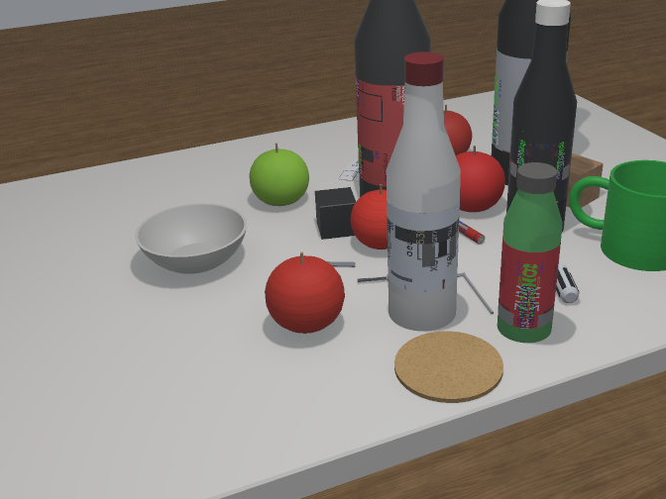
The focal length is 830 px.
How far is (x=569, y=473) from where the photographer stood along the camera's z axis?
167.0cm

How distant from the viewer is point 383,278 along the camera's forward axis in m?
0.781

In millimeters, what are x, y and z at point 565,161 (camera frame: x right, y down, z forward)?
(226, -85, 800)

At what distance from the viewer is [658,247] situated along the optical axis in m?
0.762

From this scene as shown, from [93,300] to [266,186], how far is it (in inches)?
8.67

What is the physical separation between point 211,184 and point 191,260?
0.746 ft

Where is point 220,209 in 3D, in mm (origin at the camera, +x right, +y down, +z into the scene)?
(-115, -41, 856)

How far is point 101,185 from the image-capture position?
3.267ft

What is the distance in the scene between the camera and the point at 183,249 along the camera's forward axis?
848 millimetres

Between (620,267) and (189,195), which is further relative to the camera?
(189,195)

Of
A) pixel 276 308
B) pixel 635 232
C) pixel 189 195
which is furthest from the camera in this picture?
pixel 189 195

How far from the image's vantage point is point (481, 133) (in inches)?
42.62

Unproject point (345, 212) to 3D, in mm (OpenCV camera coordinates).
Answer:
(13, -38, 846)

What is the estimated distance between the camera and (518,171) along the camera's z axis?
0.635 m

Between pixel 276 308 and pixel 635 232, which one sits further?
pixel 635 232

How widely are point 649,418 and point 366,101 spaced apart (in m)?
1.278

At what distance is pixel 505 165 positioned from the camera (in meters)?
0.937

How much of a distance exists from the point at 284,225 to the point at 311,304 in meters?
0.222

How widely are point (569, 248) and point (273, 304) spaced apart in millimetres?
316

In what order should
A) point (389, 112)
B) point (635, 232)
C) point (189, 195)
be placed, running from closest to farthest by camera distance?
point (635, 232) → point (389, 112) → point (189, 195)

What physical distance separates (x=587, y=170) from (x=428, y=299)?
29.0 centimetres

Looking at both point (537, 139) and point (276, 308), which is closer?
point (276, 308)

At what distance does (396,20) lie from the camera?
78.9 cm
